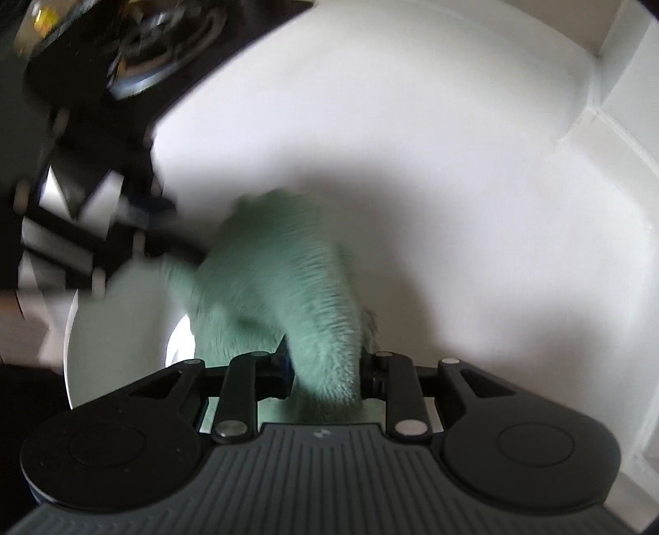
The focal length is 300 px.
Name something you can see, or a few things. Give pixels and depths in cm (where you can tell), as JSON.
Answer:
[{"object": "green cloth", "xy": [288, 280]}, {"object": "bowl", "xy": [119, 325], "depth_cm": 23.2}, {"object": "metal burner", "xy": [164, 45], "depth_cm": 30.1}]

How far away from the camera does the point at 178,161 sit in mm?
274

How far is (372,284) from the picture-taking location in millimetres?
220

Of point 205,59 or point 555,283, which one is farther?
point 205,59

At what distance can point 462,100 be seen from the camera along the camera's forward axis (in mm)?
253

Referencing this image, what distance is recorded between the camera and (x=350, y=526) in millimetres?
35

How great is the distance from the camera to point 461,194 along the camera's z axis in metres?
0.229

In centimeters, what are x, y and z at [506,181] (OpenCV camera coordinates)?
(15.9, -8.1, 22.8)

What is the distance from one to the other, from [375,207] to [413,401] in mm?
187

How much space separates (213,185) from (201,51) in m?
0.243

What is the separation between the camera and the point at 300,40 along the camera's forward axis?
0.303 meters

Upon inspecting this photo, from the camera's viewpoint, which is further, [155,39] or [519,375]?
[155,39]

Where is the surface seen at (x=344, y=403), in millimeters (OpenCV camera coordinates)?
(6, 41, 91)

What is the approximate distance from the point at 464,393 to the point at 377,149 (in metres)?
0.227

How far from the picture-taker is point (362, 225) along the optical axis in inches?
9.15

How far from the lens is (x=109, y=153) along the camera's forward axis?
12.4 cm

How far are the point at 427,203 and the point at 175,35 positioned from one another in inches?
16.37

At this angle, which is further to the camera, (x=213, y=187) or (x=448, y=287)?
(x=213, y=187)
